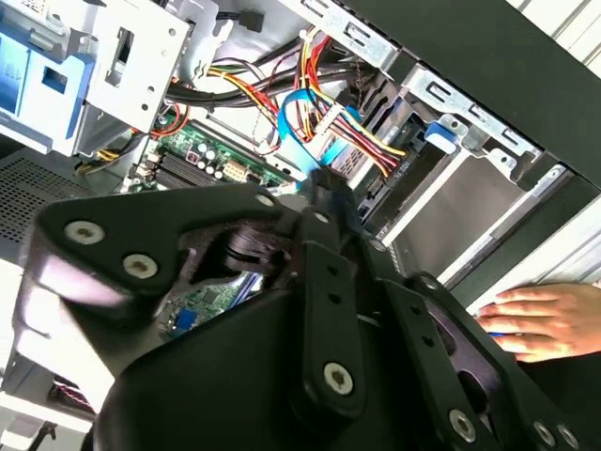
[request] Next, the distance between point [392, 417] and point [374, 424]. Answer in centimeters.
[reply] 0.5 cm
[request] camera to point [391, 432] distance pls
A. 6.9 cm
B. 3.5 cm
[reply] A.
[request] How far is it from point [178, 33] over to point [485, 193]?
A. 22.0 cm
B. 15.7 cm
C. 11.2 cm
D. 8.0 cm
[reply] A.
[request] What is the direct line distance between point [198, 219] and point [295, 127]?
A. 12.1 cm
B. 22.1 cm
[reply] B.
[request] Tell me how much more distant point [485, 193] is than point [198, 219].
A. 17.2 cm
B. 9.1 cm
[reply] A.
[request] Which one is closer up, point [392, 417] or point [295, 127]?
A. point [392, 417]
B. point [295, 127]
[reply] A.
